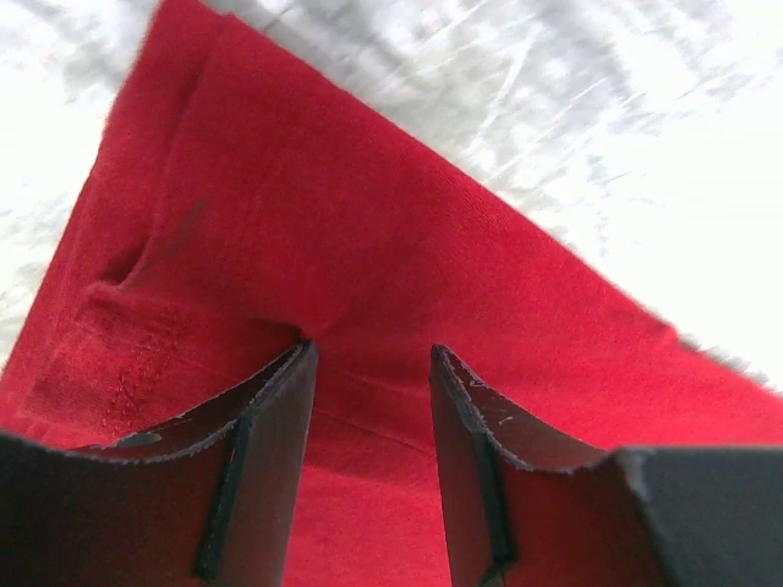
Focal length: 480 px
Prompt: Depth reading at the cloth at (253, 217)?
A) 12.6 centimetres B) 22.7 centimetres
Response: A) 12.6 centimetres

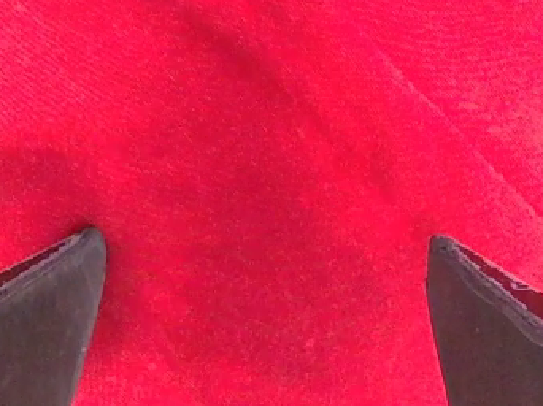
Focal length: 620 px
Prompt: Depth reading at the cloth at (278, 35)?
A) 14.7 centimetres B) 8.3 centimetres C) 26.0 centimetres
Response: A) 14.7 centimetres

